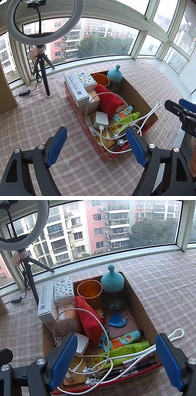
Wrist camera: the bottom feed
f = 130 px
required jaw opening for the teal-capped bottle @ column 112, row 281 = 6.3 cm
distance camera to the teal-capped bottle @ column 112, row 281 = 35.3 cm
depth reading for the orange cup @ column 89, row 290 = 41.1 cm
